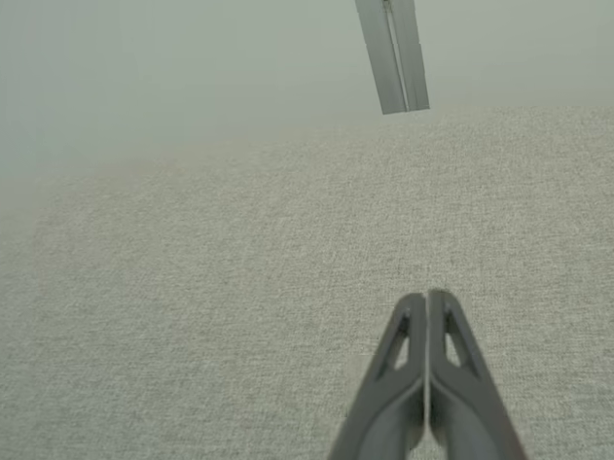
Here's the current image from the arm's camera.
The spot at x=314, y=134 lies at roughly 0.433 meters from the camera.
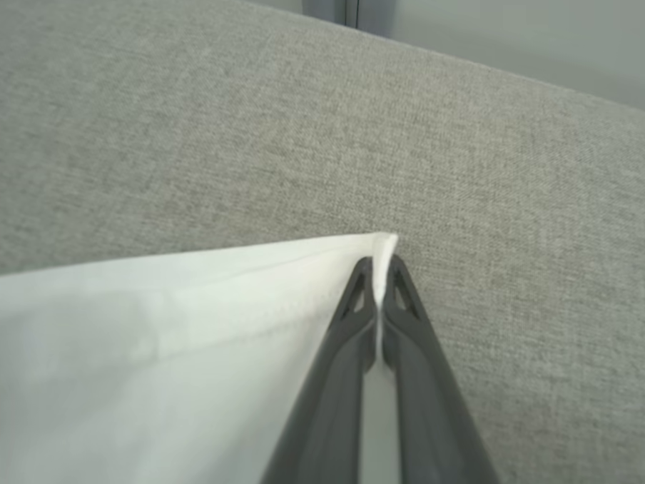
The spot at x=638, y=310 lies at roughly 0.098 meters from the camera.
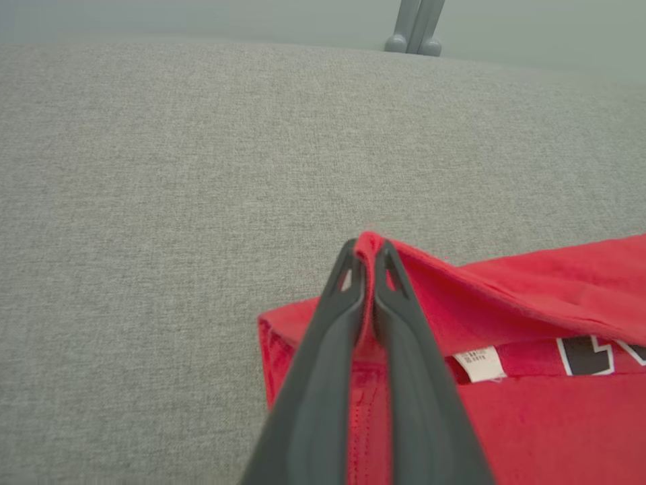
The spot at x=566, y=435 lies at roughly 0.140 meters from the camera.
